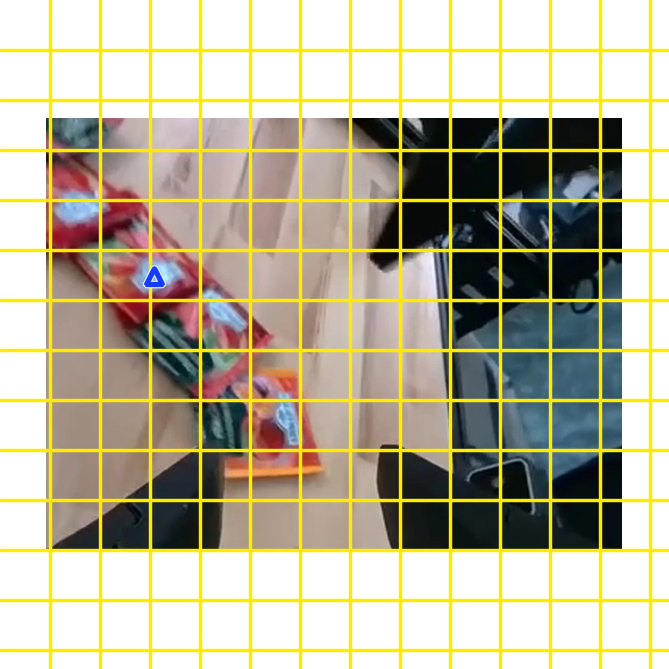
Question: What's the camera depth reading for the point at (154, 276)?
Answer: 26.0 centimeters

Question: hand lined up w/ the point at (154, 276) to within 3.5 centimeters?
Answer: No

